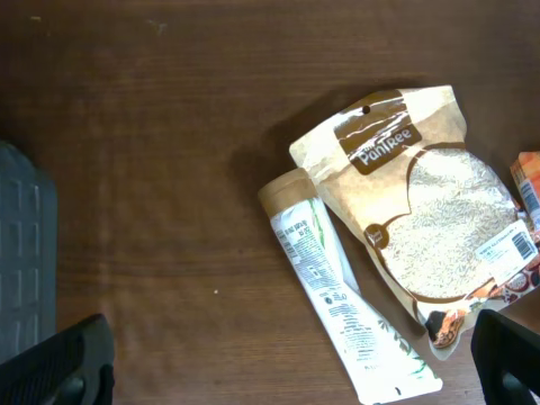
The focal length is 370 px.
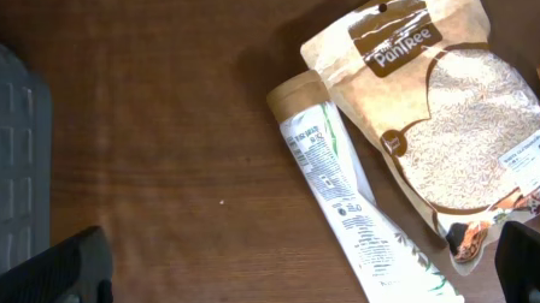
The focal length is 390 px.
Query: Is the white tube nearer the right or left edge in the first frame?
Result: right
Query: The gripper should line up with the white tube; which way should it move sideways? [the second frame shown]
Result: right
